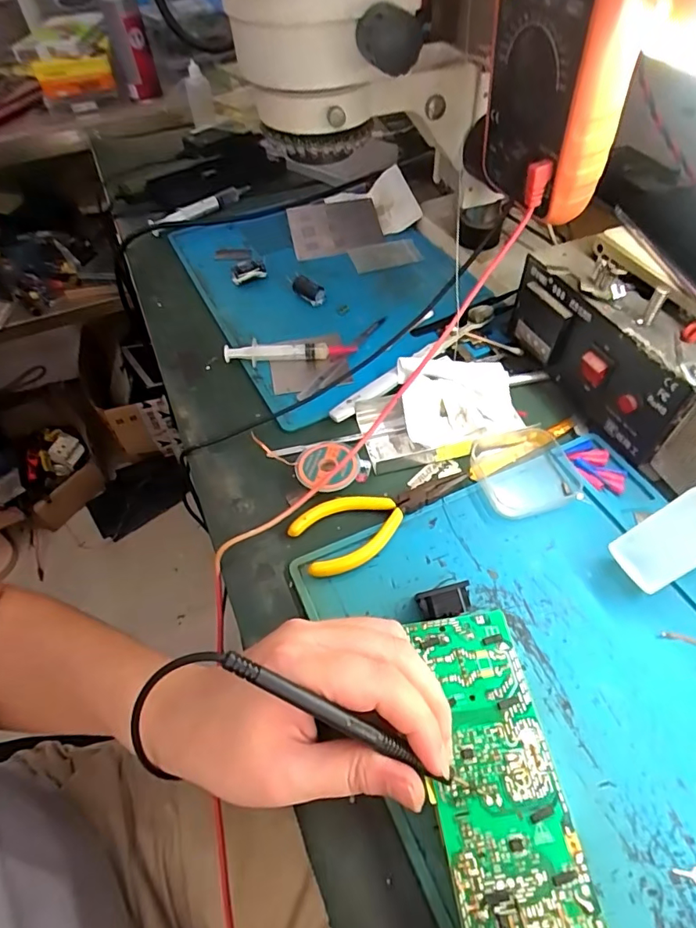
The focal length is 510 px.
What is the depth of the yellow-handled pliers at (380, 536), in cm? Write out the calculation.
Opposite edges: (287, 532), (466, 476)
True size across the line of sight ≈ 12.7 cm
Size in the image = √((466 − 287)² + (532 − 476)²) = 188 px
Distance = focal length × true size ÷ size in the image = 510 × 12.7 ÷ 188 = 34.5 cm
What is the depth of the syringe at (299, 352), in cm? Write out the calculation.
Opposite edges: (223, 352), (358, 349)
True size across the line of sight ≈ 11.9 cm
Size in the image = √((358 − 223)² + (352 − 349)²) = 135 px
Distance = focal length × true size ÷ size in the image = 510 × 11.9 ÷ 135 = 45.0 cm
